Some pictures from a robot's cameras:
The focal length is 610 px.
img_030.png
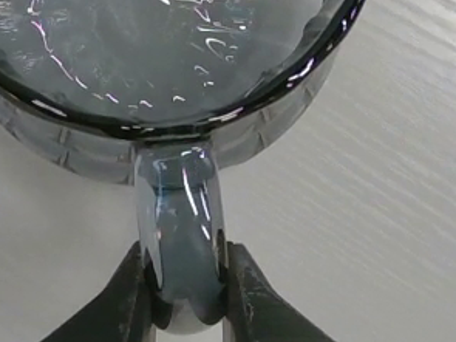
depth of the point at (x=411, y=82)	7.3in
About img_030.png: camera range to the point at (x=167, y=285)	4.6in
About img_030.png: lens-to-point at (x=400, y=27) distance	7.3in
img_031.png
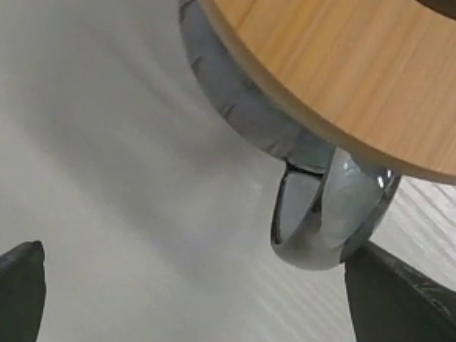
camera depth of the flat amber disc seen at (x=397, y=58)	4.2in
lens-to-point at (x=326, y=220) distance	4.8in
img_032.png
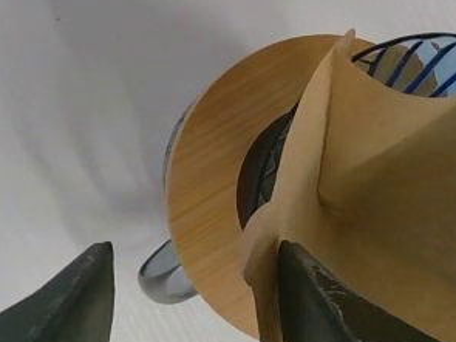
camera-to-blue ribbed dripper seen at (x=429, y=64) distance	5.9in
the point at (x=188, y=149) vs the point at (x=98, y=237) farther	The point at (x=98, y=237)
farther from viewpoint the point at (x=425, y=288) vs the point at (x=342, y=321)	The point at (x=425, y=288)
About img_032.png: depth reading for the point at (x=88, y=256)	5.3in
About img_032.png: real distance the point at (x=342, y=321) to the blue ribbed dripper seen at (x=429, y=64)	3.1in
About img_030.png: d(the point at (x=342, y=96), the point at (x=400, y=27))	1.1in
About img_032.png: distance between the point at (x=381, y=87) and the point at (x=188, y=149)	3.5in
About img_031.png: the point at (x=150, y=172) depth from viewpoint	8.2in
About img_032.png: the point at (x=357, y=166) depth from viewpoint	6.1in
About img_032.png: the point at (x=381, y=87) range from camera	5.9in
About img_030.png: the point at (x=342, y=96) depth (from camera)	7.3in
